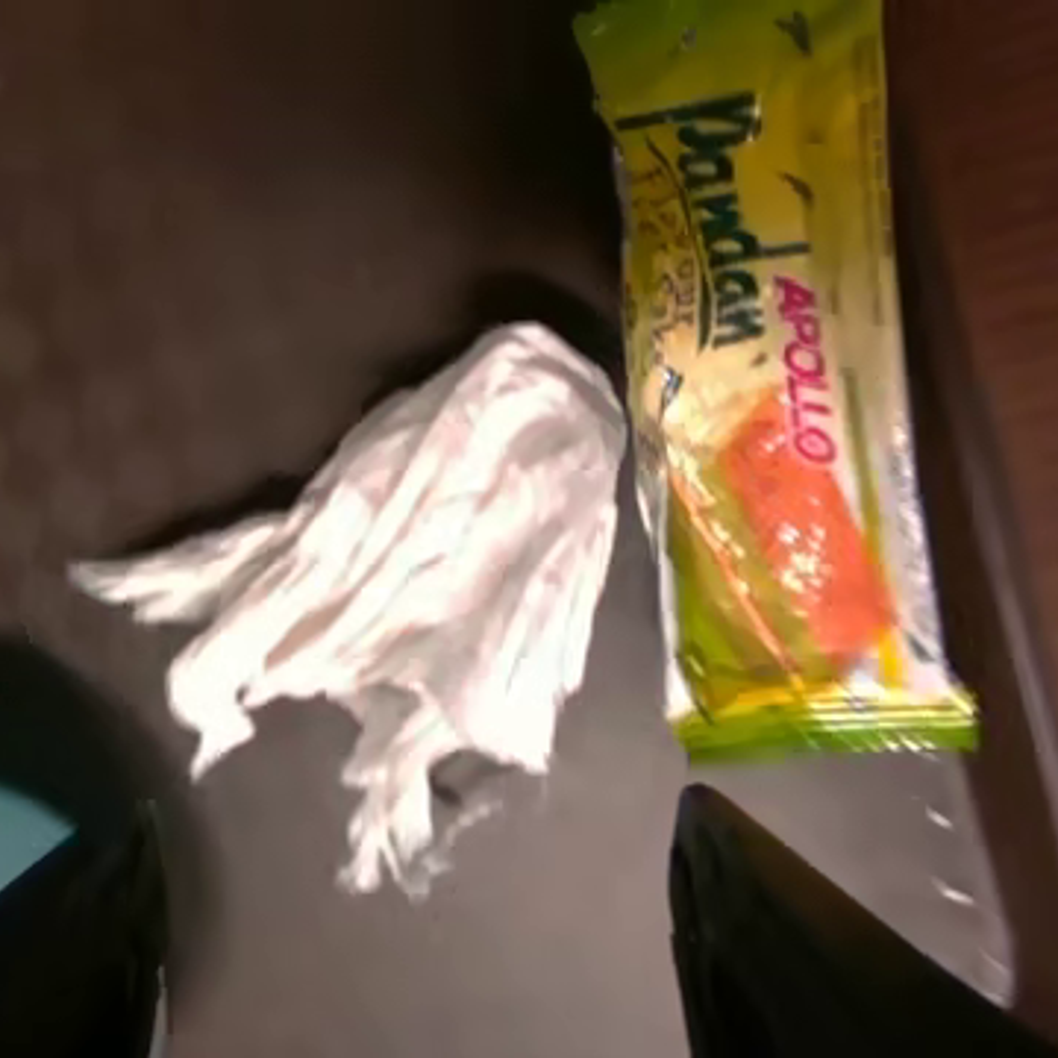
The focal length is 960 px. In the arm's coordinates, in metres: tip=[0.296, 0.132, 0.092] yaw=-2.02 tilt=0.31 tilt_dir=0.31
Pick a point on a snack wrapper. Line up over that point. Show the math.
Snack wrapper: pixel (739, 83)
Spot straight below the gripper: (497, 628)
Offset right in the picture ≈ 0.036 m
Offset up in the picture ≈ 0.092 m
Picture right, in the arm's axes = (cos(yaw), sin(yaw)) = (cos(-2.02), sin(-2.02)) = (-0.434, -0.901)
Picture up, in the arm's axes = (-sin(yaw), cos(yaw)) = (0.901, -0.434)
Move = offset right · picture right + offset up · picture up = 0.036 · (-0.434, -0.901) + 0.092 · (0.901, -0.434) = (0.067, -0.072) m
Goal = tip + move = (0.296, 0.132) + (0.067, -0.072) = (0.363, 0.060) m
Length of the move = √(0.067² + (-0.072)²) = 0.098 m
Lined up before the move (within 0.02 m)? 0.098 ≥ 0.02, so no
